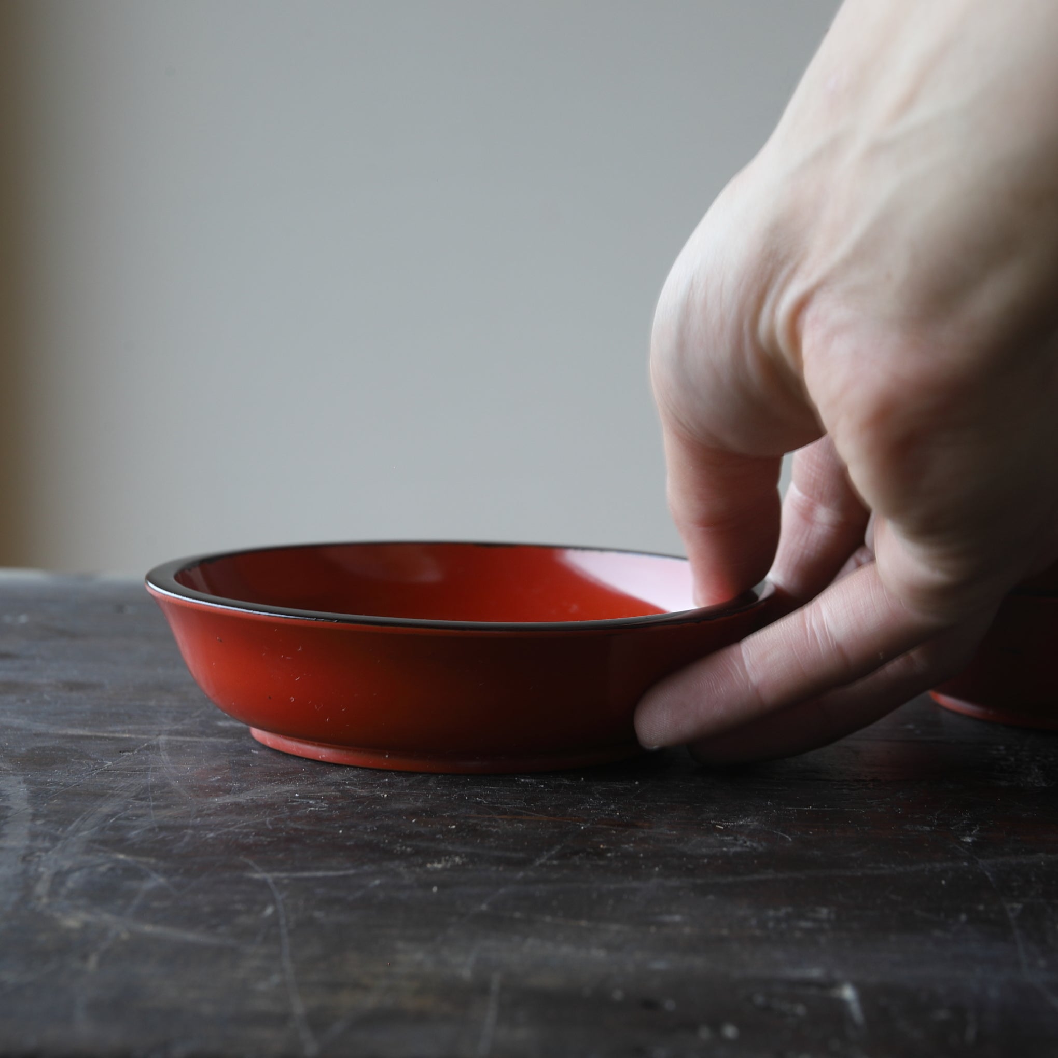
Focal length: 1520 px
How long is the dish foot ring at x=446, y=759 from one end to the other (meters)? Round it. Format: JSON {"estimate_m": 0.08}
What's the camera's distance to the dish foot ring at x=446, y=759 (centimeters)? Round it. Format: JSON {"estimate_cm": 29}
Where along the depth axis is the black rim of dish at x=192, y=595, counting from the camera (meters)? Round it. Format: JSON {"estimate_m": 0.29}
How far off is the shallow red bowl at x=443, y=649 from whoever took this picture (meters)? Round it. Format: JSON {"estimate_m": 0.28}
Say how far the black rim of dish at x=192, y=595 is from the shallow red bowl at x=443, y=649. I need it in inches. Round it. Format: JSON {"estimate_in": 2}
